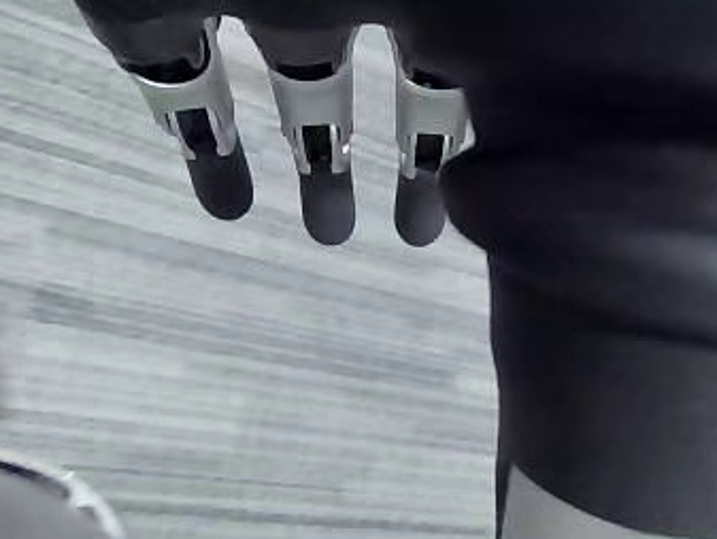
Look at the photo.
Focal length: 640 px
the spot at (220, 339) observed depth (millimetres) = 601
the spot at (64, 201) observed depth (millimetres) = 576
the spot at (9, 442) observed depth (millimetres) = 527
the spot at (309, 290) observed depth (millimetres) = 644
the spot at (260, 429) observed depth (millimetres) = 599
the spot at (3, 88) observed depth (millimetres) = 575
